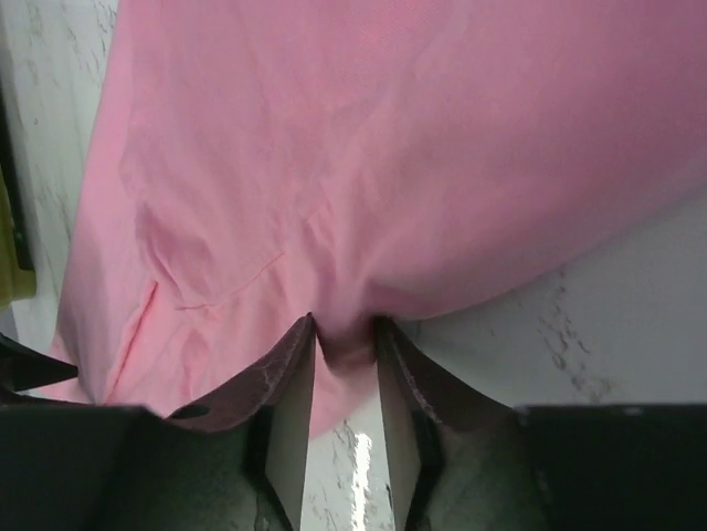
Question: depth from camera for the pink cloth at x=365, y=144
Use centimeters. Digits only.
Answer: 13.5

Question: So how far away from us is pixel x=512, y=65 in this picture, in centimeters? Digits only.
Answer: 10.3

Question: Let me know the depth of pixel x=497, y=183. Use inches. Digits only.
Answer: 4.5

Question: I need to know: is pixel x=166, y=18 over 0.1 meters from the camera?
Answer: yep

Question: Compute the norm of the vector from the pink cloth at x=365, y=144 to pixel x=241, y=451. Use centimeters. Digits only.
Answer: 10.5

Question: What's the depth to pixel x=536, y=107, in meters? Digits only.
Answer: 0.102

